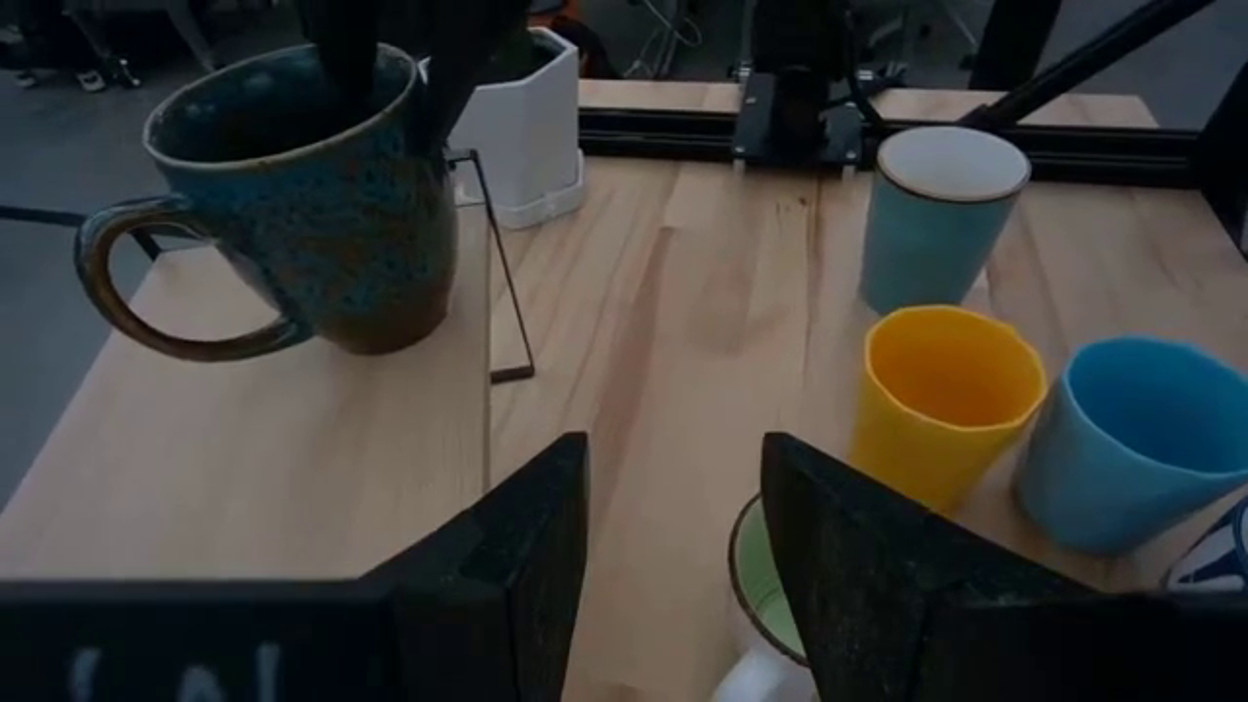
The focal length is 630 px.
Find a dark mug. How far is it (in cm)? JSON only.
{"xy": [314, 195], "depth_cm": 21.3}
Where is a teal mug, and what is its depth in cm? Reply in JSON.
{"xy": [950, 168], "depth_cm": 42.0}
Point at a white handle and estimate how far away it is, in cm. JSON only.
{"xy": [761, 665], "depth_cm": 23.9}
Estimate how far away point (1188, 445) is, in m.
0.32
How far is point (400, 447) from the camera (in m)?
0.25
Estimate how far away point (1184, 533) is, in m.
0.35
